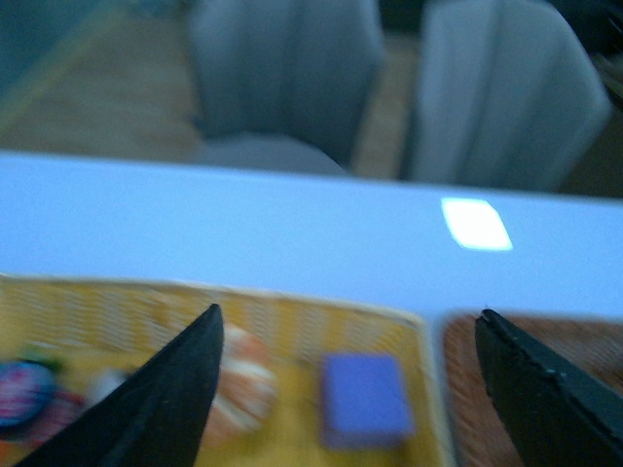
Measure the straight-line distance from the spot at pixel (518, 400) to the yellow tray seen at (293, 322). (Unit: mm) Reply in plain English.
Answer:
The yellow tray seen at (293, 322) lies at a distance from the spot at pixel (518, 400) of about 279 millimeters.
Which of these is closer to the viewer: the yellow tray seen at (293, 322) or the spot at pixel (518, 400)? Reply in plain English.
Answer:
Looking at the yellow tray seen at (293, 322) and the spot at pixel (518, 400), what sits nearer the lens is the spot at pixel (518, 400).
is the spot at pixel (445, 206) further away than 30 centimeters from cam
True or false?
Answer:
true
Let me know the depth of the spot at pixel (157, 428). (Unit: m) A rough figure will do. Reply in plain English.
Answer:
The spot at pixel (157, 428) has a depth from the camera of 0.07 meters.
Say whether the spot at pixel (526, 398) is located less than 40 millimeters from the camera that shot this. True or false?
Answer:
false
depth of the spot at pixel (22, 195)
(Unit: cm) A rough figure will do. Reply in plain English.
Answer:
From where the picture was taken, the spot at pixel (22, 195) is about 50 centimeters away.
